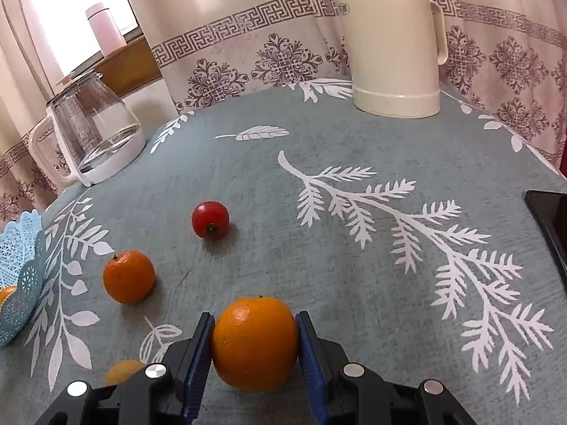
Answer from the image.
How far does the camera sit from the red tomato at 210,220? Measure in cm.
19.2 centimetres
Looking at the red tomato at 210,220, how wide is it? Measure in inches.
1.1 inches
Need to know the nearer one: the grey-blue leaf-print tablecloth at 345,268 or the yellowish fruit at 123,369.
the yellowish fruit
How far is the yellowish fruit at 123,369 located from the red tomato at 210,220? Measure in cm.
11.7 centimetres
